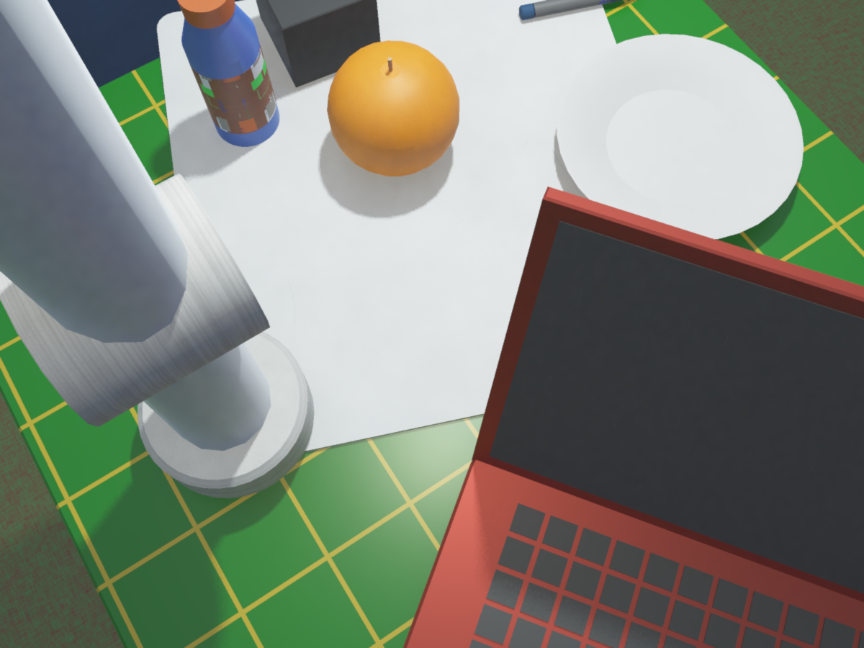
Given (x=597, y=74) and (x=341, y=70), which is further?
(x=597, y=74)

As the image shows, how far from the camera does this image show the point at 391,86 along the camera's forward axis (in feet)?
1.67

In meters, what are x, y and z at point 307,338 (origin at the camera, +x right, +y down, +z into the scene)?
(-0.076, 0.009, 0.532)

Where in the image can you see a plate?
(681, 134)

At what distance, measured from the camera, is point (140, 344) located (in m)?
0.32

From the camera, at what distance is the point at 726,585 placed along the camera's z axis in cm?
46.5

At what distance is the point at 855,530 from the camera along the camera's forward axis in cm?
42.0

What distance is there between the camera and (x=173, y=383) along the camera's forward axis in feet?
1.16

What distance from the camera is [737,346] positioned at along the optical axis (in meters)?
0.36

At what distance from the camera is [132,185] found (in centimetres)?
25.8

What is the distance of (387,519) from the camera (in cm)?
49.3

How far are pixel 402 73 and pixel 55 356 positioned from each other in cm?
28.3

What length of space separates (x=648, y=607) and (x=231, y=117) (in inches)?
15.09

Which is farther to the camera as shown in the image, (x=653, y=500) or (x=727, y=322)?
(x=653, y=500)

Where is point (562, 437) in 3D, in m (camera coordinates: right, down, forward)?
(0.067, 0.058, 0.448)

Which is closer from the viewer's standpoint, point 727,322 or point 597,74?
point 727,322

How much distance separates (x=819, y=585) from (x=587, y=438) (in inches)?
6.08

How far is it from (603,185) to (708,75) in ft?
0.38
